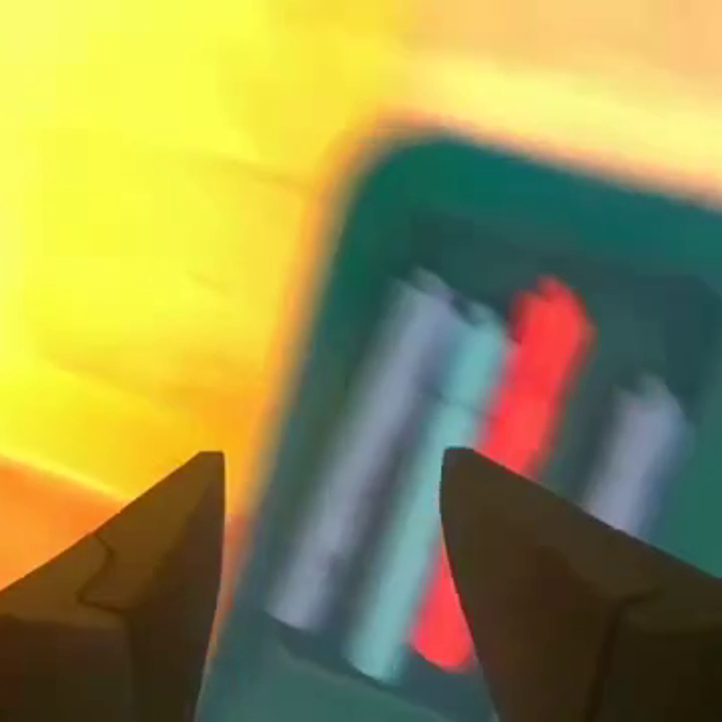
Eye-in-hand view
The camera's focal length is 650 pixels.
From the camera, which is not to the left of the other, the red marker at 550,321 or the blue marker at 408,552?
The red marker.

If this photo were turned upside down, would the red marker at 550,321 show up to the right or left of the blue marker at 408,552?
Left.

